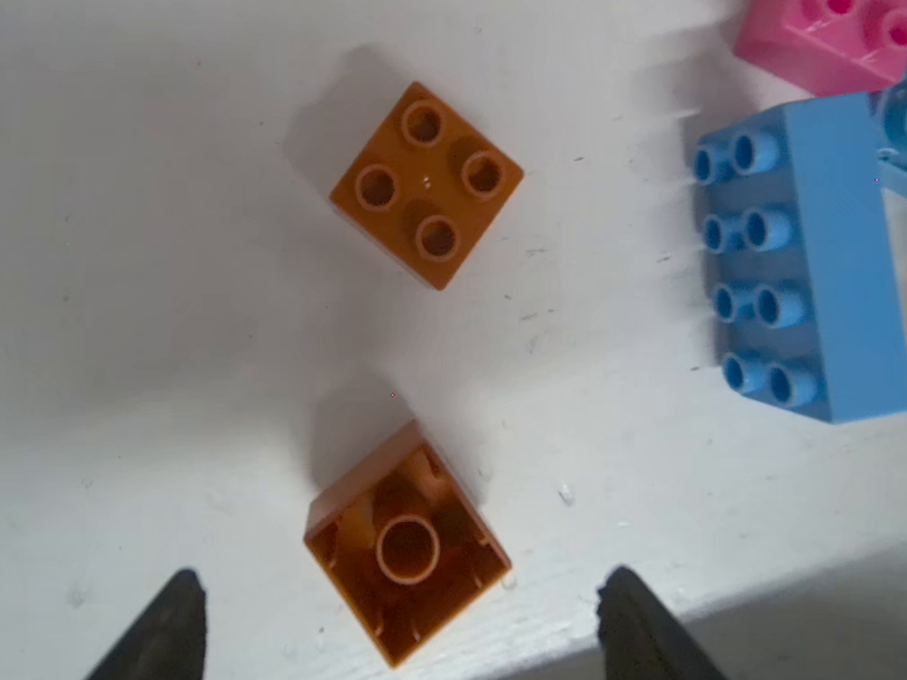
Input: If a tool sweeps the blue brick at <791, 203> leftward in the camera image, does the blue brick at <791, 203> get closer to the studs-up brown brick at <430, 180>?
a: no b: yes
Output: b
Input: To correct an aim that landed on the studs-up brown brick at <430, 180> when the blue brick at <791, 203> was the target, which way in the image should it move, left or right?
a: left b: right
Output: b
